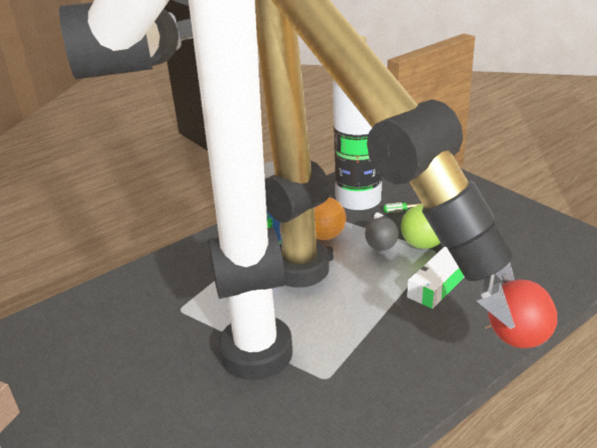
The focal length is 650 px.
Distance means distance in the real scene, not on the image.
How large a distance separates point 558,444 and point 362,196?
3.329 feet

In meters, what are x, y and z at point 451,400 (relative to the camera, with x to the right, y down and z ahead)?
(0.195, 0.225, 0.827)

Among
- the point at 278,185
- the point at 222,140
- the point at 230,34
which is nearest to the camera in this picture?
the point at 230,34

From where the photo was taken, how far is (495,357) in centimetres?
88.5

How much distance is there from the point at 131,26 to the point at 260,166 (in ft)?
0.628

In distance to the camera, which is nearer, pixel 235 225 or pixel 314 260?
pixel 235 225

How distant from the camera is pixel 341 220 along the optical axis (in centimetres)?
111.1

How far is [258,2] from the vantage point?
82.8cm

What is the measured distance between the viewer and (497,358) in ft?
2.897

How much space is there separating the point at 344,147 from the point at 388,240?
19.8cm

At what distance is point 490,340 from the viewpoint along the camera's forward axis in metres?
0.912

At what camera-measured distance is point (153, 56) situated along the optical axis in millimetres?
779

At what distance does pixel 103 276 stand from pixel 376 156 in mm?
579

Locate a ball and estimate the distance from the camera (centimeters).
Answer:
[381,234], 107.0 centimeters

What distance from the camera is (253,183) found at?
2.314 ft

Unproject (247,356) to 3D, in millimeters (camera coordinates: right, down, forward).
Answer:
(-68, 176, 863)

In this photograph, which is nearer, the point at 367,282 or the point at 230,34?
the point at 230,34

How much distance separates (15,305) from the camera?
2.366 metres

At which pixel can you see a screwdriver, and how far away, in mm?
(397, 207), 1198 mm
